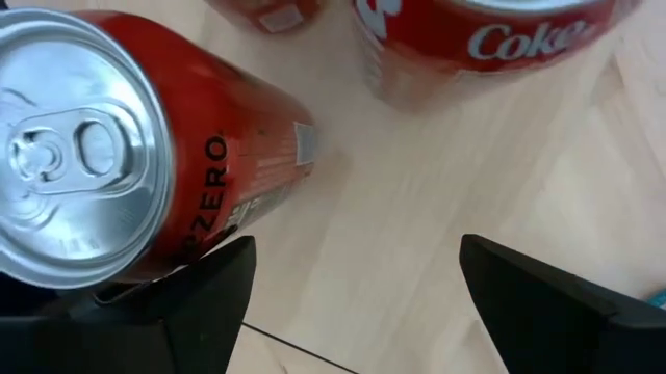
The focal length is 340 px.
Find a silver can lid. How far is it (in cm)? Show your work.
Location: (86, 156)
Edge pixels: (87, 23), (87, 285)
Size in the image = 285 - 23 = 262 px
True size ≈ 5.3 cm
Distance from the camera = focal length × true size / size in the image = 340 × 5.3 / 262 = 6.9 cm
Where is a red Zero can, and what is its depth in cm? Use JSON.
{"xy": [440, 43], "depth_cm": 5.9}
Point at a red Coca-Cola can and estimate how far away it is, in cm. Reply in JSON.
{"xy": [158, 144], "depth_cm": 6.6}
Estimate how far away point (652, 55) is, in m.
0.187
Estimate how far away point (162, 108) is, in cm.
6.6
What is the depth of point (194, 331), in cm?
7.0
